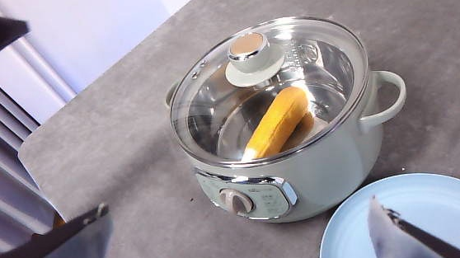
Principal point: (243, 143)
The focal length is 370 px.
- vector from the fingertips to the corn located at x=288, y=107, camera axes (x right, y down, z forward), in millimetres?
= (57, -70, 328)
